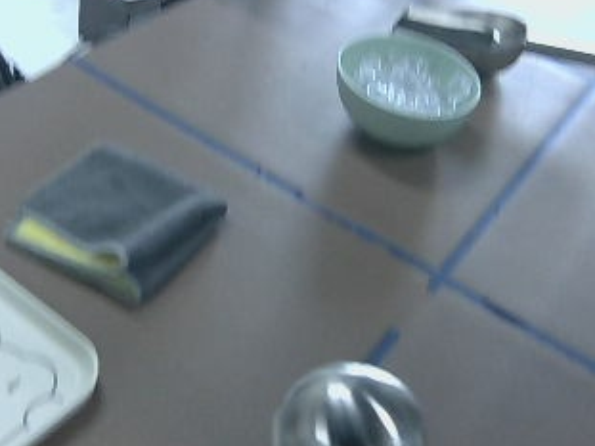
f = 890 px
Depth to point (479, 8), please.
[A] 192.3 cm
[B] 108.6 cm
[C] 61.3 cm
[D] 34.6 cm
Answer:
[B] 108.6 cm
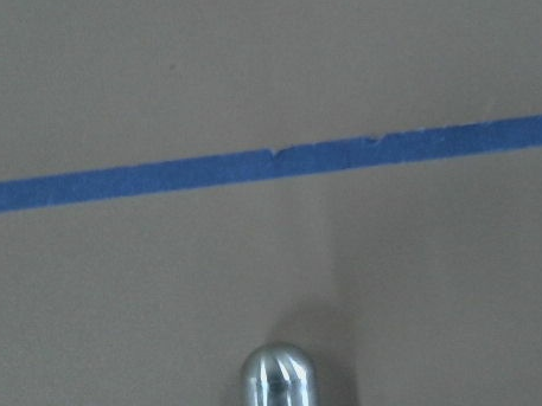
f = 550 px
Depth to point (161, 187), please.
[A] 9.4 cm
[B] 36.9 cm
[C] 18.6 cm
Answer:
[C] 18.6 cm
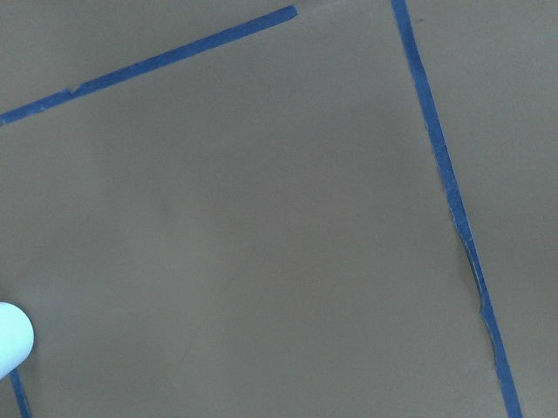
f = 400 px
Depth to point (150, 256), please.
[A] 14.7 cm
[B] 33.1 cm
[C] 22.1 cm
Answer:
[B] 33.1 cm
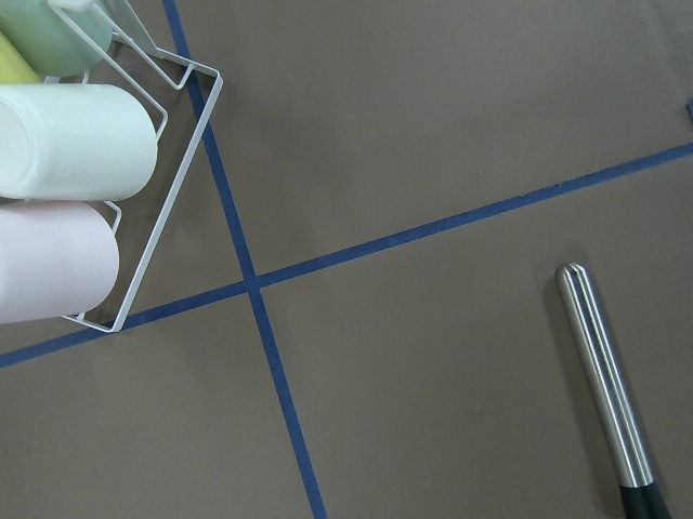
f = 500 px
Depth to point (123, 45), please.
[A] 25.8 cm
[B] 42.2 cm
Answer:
[B] 42.2 cm
